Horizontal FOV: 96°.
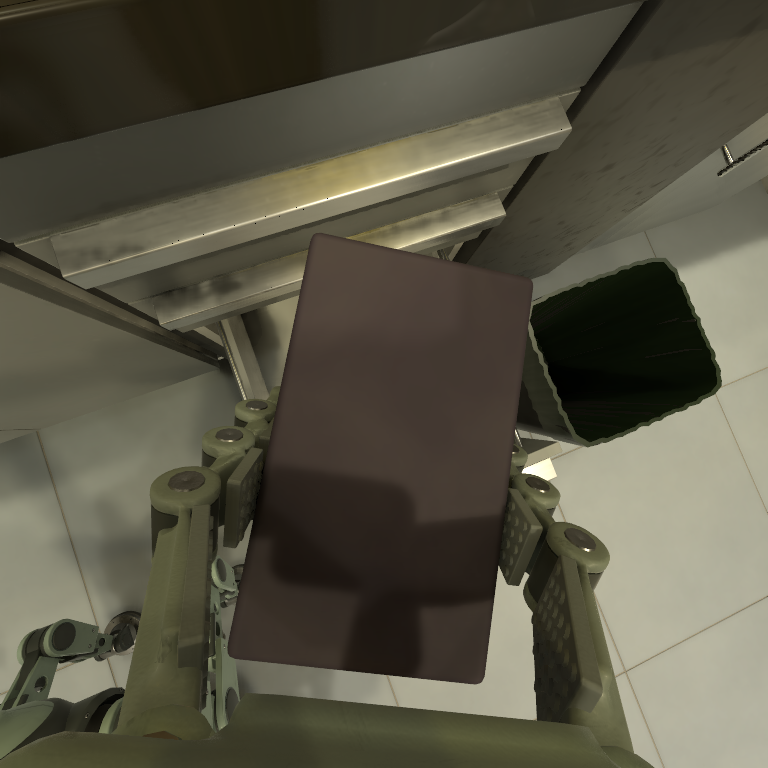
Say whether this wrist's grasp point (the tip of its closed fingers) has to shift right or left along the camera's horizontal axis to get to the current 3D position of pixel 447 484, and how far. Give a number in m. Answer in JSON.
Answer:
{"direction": "right", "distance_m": 0.020}

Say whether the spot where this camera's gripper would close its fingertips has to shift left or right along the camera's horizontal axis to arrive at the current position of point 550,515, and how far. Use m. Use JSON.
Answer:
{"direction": "right", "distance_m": 0.051}

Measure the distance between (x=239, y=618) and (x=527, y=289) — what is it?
12.8cm

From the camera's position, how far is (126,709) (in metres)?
0.05

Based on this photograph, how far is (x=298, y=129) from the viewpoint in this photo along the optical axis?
0.816ft

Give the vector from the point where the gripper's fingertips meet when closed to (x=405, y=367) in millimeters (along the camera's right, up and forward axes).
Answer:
(8, 29, -43)

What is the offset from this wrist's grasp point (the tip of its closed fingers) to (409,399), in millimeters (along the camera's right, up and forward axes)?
(9, 19, -44)

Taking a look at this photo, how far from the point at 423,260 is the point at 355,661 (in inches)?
4.64

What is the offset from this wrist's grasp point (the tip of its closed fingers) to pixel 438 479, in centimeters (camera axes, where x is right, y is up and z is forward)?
(1.8, -0.4, -4.5)

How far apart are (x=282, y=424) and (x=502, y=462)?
67 millimetres

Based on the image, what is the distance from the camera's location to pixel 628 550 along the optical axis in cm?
98.3

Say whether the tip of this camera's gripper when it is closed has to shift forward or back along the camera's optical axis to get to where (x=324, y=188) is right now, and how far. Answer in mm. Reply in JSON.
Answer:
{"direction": "forward", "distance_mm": 137}

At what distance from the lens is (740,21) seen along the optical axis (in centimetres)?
29.3

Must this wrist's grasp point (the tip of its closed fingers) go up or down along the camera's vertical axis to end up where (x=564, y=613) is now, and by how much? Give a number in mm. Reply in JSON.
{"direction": "down", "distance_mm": 24}

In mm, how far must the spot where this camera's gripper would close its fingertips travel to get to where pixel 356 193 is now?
232

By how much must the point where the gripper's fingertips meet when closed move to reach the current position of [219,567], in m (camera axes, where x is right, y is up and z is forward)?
(-0.332, -0.348, 0.553)

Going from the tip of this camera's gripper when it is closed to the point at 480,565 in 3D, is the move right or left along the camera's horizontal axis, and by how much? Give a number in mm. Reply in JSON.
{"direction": "right", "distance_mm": 30}

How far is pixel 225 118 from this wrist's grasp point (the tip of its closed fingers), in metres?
0.23

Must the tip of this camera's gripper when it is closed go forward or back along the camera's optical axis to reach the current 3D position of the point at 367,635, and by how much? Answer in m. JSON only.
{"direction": "back", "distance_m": 0.051}

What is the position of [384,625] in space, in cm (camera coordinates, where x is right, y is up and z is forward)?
(0.0, -6.8, 9.7)
